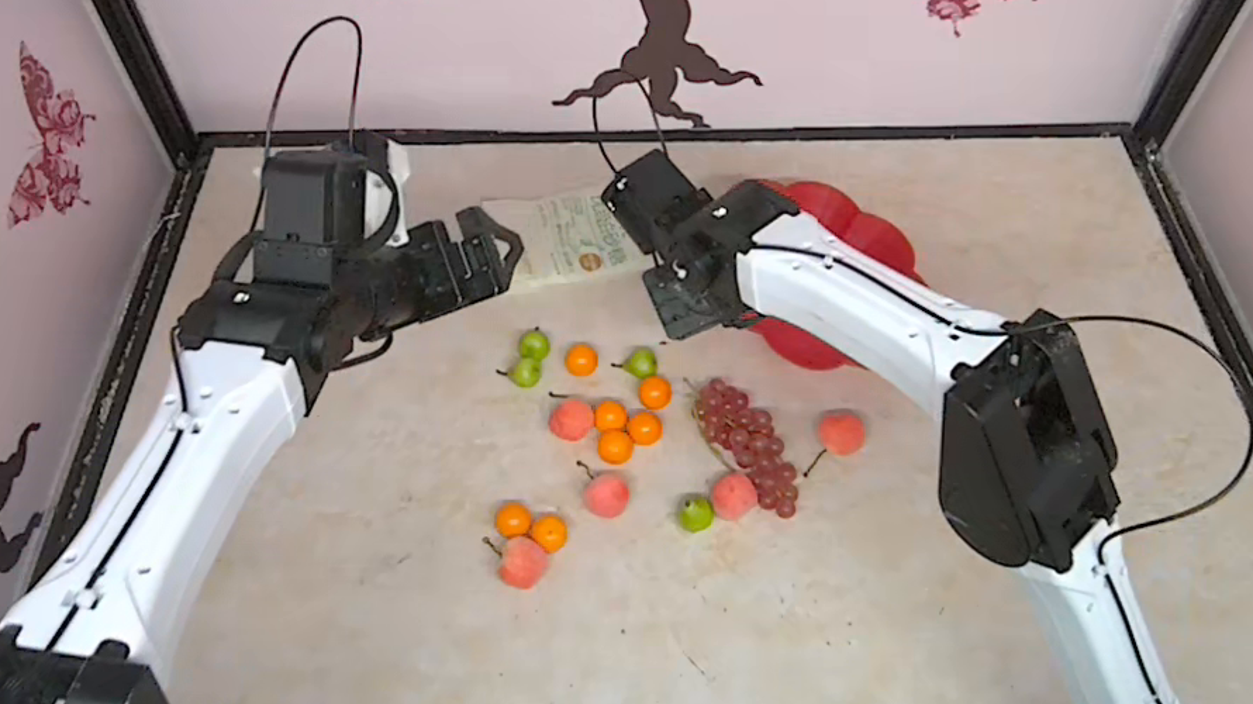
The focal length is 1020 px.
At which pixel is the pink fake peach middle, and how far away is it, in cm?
(606, 494), 90.6 cm
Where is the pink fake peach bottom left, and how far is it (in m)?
(523, 563), 0.867 m
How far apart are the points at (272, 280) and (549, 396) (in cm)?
42.8
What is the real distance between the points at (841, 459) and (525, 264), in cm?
38.0
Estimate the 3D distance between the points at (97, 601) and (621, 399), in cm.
61.9
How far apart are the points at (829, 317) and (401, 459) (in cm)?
49.7
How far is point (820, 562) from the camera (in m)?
0.909
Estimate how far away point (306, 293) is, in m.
0.592
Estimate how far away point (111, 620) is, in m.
0.430
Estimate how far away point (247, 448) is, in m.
0.526
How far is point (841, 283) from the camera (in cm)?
64.5
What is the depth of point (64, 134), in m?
1.028
